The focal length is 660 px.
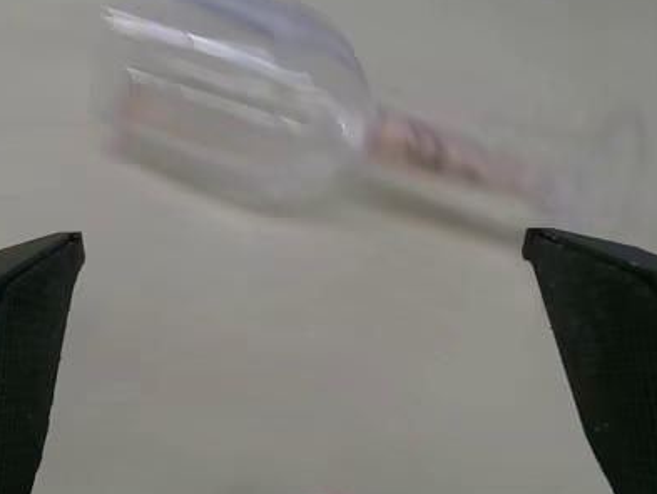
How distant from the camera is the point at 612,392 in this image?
8.8cm

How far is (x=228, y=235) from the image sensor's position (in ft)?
0.773

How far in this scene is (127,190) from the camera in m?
0.238

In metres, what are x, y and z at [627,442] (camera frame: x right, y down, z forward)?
(0.035, 0.023, 0.085)

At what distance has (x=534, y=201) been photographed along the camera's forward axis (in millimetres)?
286

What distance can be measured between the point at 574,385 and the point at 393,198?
17.4cm

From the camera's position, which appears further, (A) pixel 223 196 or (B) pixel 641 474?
(A) pixel 223 196

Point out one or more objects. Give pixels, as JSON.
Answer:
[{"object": "wine glass", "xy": [239, 116]}]

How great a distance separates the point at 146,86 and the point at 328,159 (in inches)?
2.79

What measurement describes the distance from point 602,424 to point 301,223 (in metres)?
0.167

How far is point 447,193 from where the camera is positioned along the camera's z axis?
27.6 cm

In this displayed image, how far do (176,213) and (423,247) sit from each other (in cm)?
9.3

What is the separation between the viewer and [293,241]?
24.1 cm

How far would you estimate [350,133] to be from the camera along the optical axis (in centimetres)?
22.1

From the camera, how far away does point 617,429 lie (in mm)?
87

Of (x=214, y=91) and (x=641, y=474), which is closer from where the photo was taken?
(x=641, y=474)

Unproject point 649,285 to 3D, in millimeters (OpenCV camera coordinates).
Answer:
(36, 4, 81)
